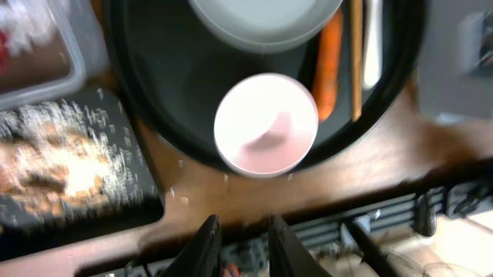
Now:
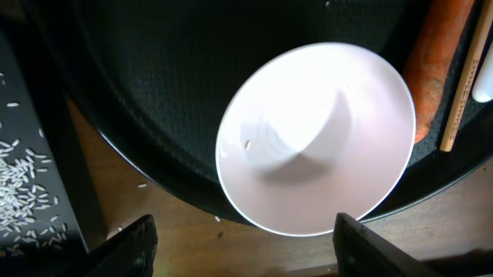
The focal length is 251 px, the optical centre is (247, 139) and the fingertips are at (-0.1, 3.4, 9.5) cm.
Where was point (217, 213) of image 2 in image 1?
[224, 173]
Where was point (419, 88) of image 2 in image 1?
[321, 86]
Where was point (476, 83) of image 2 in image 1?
[362, 75]
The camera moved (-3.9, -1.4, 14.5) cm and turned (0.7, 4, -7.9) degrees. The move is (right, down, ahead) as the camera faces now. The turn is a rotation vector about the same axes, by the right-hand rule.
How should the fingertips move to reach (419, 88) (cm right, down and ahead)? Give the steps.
In image 1: (321, 86)
Lens distortion: small
With the camera's turn undone = (321, 86) rotated by (-0.7, -4, 7.9) degrees = (308, 99)
Shift in x = 308 − 419 = -111 px
Pixels from centre = 308 − 247 = 61 px
Depth = (focal length × move right − pixels from centre × move ahead) ÷ shift = (251 × (-3.9) − 61 × 14.5) ÷ (-111) = (-978.9 − 884.5) ÷ (-111) = -1863.4 ÷ (-111) = 16.8 cm
Right of the camera ≈ 11.7 cm
Down from the camera ≈ -3.4 cm
From the fingertips = (right, down, depth) − fingertips = (11.7, -3.4, 16.8) − (-0.1, 3.4, 9.5) = (11.8, -6.8, 7.3) cm
Between the fingers? no
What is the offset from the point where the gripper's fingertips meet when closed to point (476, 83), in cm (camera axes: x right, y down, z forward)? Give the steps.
In image 1: (362, 75)
Lens distortion: small
With the camera's turn undone = (362, 75) rotated by (-0.7, -4, 7.9) degrees = (348, 95)
Shift in x = 348 − 476 = -128 px
Pixels from centre = 348 − 247 = 101 px
Depth = (focal length × move right − pixels from centre × move ahead) ÷ shift = (251 × (-3.9) − 101 × 14.5) ÷ (-128) = (-978.9 − 1464.5) ÷ (-128) = -2443.4 ÷ (-128) = 19.1 cm
Right of the camera ≈ 17.7 cm
Down from the camera ≈ -4.3 cm
From the fingertips = (right, down, depth) − fingertips = (17.7, -4.3, 19.1) − (-0.1, 3.4, 9.5) = (17.8, -7.7, 9.6) cm
Between the fingers? no
